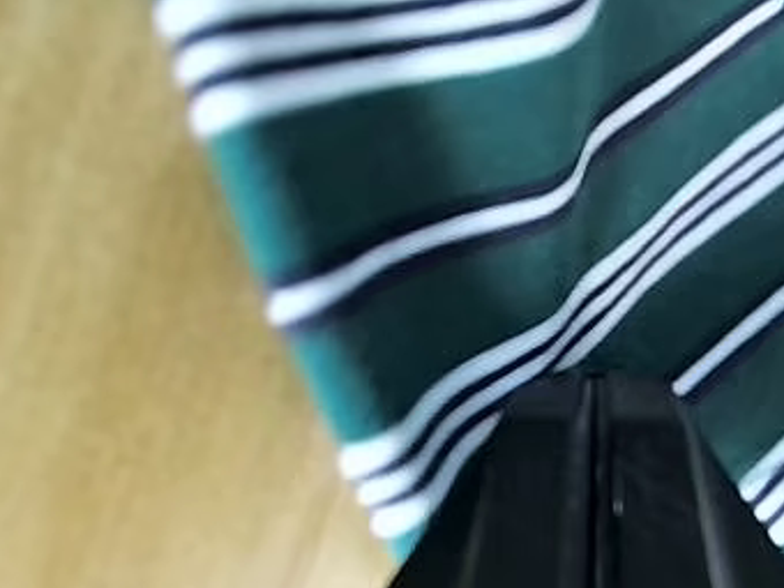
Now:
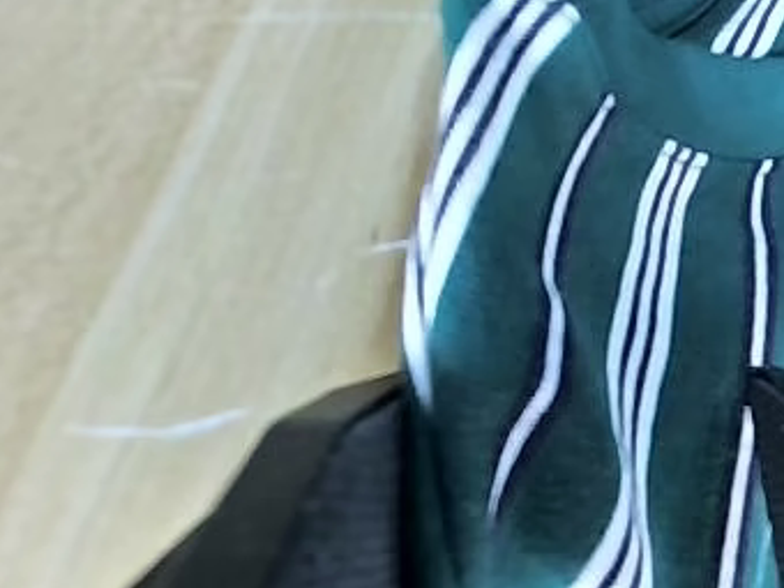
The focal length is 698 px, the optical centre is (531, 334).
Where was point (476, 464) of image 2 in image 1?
moved
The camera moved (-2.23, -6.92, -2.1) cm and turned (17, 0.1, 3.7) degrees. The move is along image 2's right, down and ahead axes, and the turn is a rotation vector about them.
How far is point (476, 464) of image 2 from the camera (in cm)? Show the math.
Same point in image 1: it moved, so can't triangulate
Depth by eye ≈ 8.4 cm
